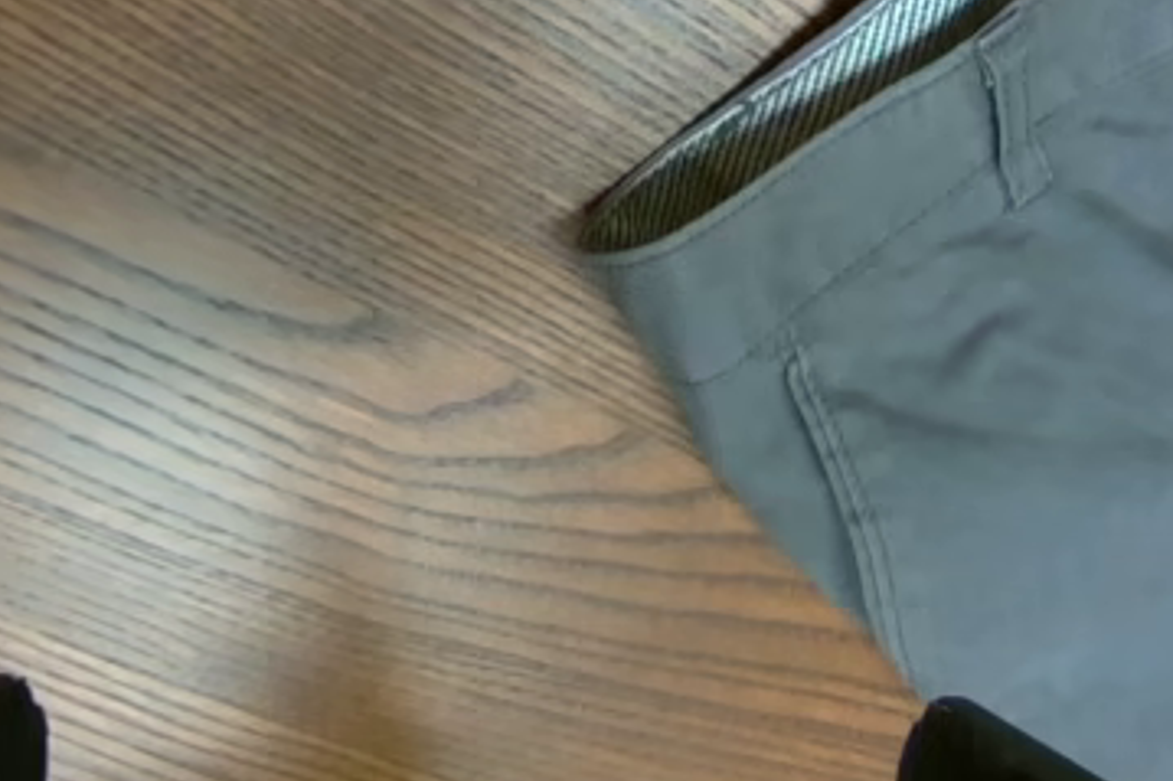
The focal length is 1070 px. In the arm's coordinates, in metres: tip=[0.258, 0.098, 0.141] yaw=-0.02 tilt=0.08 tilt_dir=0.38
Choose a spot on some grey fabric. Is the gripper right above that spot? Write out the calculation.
Grey fabric: pixel (1083, 338)
Where the gripper would land: (424, 231)
Offset right in the picture ≈ 0.160 m
Offset up in the picture ≈ -0.029 m
Picture right, in the arm's axes = (cos(yaw), sin(yaw)) = (cos(-0.02), sin(-0.02)) = (1.000, -0.020)
Picture up, in the arm's axes = (-sin(yaw), cos(yaw)) = (0.020, 1.000)
Move = offset right × picture right + offset up × picture up = 0.160 × (1.000, -0.020) + (-0.029) × (0.020, 1.000) = (0.159, -0.032) m
Target = tip + move = (0.258, 0.098) + (0.159, -0.032) = (0.417, 0.066) m
Length of the move = √(0.159² + (-0.032)²) = 0.162 m
Lined up (within 0.02 m)? 0.162 ≥ 0.02, so no
